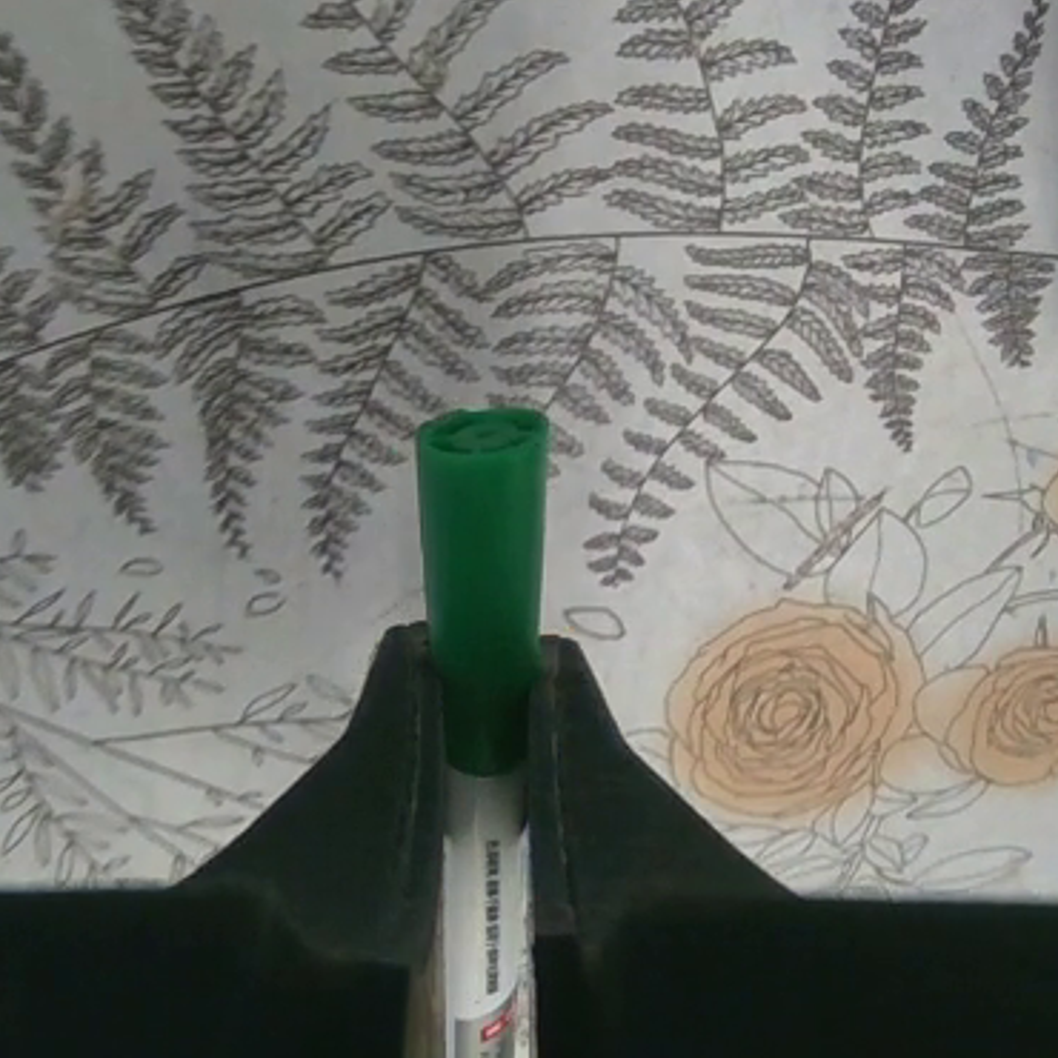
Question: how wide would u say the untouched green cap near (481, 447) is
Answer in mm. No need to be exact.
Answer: 11 mm

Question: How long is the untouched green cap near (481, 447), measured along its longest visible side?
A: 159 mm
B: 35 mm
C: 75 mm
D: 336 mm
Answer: B

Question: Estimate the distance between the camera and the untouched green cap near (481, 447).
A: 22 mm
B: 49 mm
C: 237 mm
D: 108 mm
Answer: D

